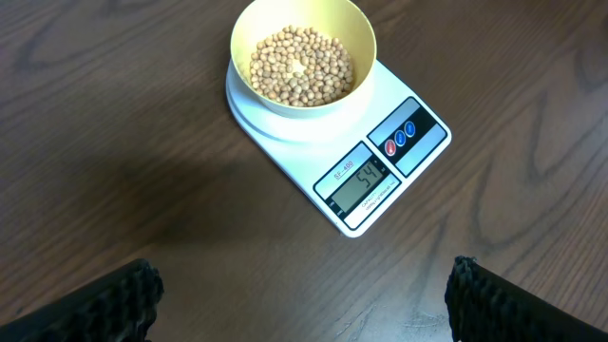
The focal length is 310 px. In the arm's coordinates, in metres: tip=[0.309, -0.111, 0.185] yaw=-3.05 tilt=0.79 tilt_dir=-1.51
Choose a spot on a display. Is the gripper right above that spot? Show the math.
Display: pixel (364, 180)
Going straight down, the gripper lands at: (298, 279)
Error right in the image ≈ 0.060 m
Error up in the image ≈ 0.088 m
Image right, in the arm's axes = (cos(yaw), sin(yaw)) = (cos(-3.05), sin(-3.05)) = (-0.996, -0.091)
Image up, in the arm's axes = (-sin(yaw), cos(yaw)) = (0.091, -0.996)
Move = error right · image right + error up · image up = 0.060 · (-0.996, -0.091) + 0.088 · (0.091, -0.996) = (-0.052, -0.093) m
Target = tip + move = (0.309, -0.111) + (-0.052, -0.093) = (0.257, -0.204) m
Distance to move = √((-0.052)² + (-0.093)²) = 0.107 m
Lined up (within 0.02 m)? 0.107 ≥ 0.02, so no
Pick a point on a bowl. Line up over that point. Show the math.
Bowl: pixel (332, 15)
Going straight down, the gripper lands at: (298, 279)
Error right in the image ≈ 0.028 m
Error up in the image ≈ 0.228 m
Image right, in the arm's axes = (cos(yaw), sin(yaw)) = (cos(-3.05), sin(-3.05)) = (-0.996, -0.091)
Image up, in the arm's axes = (-sin(yaw), cos(yaw)) = (0.091, -0.996)
Move = error right · image right + error up · image up = 0.028 · (-0.996, -0.091) + 0.228 · (0.091, -0.996) = (-0.007, -0.230) m
Target = tip + move = (0.309, -0.111) + (-0.007, -0.230) = (0.302, -0.341) m
Distance to move = √((-0.007)² + (-0.230)²) = 0.230 m
Lined up already (within 0.02 m)? 0.230 ≥ 0.02, so no
